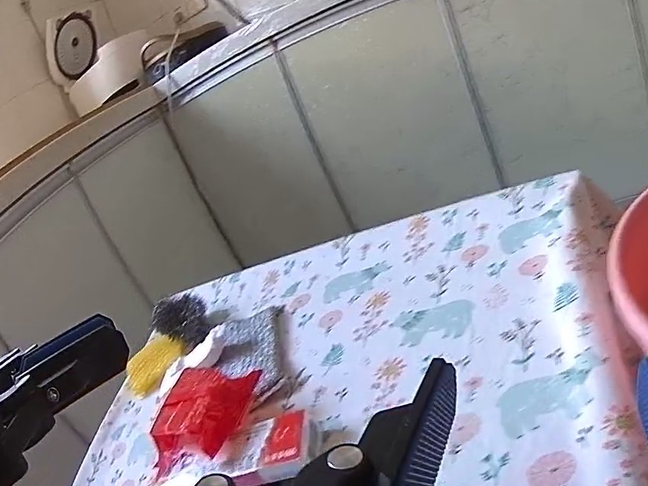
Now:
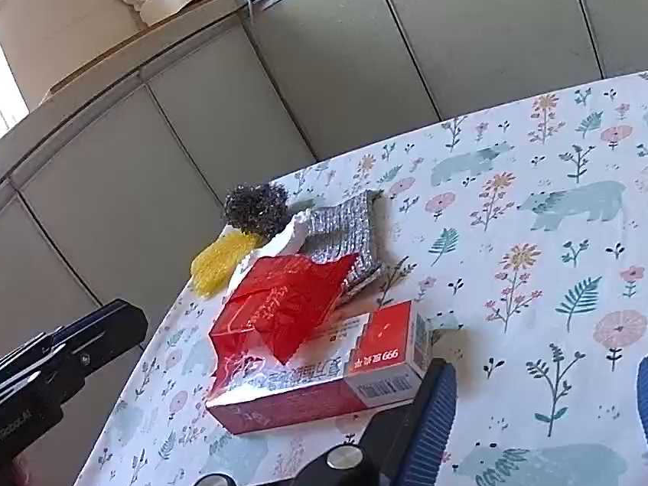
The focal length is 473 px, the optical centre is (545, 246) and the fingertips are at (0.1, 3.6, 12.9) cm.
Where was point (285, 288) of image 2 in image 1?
[208, 398]
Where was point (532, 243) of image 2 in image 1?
[400, 357]
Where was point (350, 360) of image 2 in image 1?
[261, 456]
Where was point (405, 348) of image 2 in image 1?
[300, 447]
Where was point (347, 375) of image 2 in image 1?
[259, 468]
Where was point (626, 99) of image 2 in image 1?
[485, 219]
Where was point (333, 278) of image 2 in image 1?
[245, 390]
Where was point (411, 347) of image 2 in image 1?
[306, 446]
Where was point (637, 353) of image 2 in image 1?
[473, 448]
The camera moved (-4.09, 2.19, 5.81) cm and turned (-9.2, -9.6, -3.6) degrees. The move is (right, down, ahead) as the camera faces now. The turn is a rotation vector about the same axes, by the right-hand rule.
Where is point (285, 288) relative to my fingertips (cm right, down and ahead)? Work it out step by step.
Same point in image 1: (208, 398)
Lens distortion: too large to triangulate
Depth by eye ~ 21.5 cm
Right of the camera ~ -13.3 cm
Down from the camera ~ 2.1 cm
Offset = (right, down, depth) - fingertips = (-13.3, 2.1, 21.5) - (0.1, 3.6, 12.9) = (-13.4, -1.5, 8.6) cm
If I closed now, would that point be between the fingertips? no
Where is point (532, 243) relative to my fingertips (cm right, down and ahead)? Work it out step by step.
Same point in image 1: (400, 357)
Lens distortion: too large to triangulate
Depth by eye ~ 26.2 cm
Right of the camera = (x - centre x) * depth / focal length = (532 - 545) * 26.2 / 473 = -0.7 cm
Down from the camera = (y - centre y) * depth / focal length = (243 - 246) * 26.2 / 473 = -0.2 cm
Offset = (right, down, depth) - fingertips = (-0.7, -0.2, 26.2) - (0.1, 3.6, 12.9) = (-0.8, -3.8, 13.3) cm
If I closed now, would that point be between the fingertips? no
